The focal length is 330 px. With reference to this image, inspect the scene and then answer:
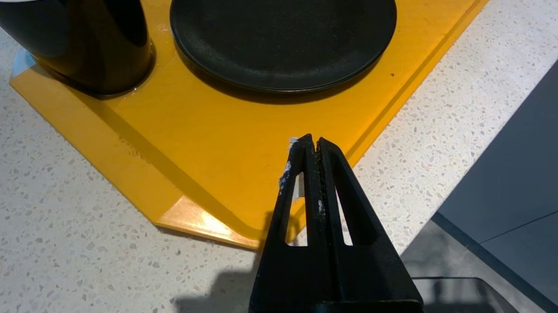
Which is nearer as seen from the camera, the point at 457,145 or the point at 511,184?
the point at 457,145

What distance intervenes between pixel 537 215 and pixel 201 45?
2.706 ft

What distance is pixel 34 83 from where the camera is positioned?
249 mm

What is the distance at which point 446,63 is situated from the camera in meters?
0.293

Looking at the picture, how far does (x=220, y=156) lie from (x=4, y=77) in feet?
0.697

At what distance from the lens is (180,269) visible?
0.212 meters

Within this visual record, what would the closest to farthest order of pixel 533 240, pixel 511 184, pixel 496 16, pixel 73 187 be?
pixel 73 187
pixel 496 16
pixel 511 184
pixel 533 240

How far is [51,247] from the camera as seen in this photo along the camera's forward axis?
0.220 meters

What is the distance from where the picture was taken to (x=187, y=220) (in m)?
0.202

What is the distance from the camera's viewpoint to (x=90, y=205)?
0.234 m

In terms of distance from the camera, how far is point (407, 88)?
0.274 meters

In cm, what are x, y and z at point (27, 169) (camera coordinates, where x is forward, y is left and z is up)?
(24.8, 19.0, -1.0)

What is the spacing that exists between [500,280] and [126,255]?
3.819ft

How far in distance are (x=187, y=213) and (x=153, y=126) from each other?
3.73 inches

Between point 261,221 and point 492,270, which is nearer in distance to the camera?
point 261,221

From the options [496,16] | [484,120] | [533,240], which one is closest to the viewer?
[484,120]

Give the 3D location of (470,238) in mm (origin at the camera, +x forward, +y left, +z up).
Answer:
(1019, -612, -263)

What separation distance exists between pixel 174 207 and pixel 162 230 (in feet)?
0.108

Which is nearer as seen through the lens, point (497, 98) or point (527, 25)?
point (497, 98)

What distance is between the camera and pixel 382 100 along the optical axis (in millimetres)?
271

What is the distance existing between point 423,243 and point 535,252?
0.315 metres

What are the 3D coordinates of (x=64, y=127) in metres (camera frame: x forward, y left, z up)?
(0.231, 0.151, 0.021)

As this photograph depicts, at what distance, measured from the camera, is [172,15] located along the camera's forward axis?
0.945ft
